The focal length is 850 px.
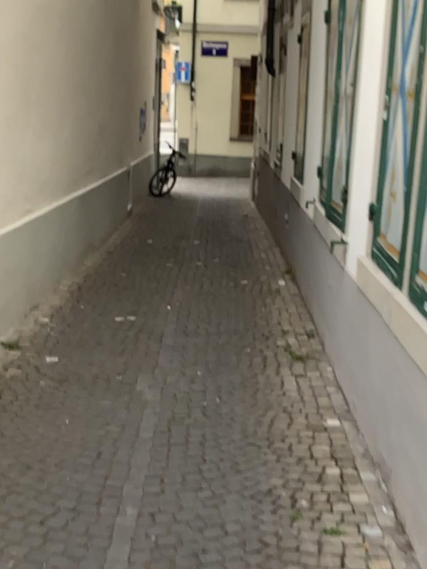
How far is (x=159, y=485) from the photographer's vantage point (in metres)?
3.48

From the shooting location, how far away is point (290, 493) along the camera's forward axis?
3.40 m

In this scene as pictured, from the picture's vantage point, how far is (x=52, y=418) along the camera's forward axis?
4160 millimetres

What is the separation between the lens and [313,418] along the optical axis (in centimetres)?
429

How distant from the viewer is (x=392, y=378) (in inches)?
132

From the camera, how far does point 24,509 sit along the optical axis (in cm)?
316

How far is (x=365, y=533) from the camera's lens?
9.91 ft

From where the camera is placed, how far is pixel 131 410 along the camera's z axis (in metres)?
4.37
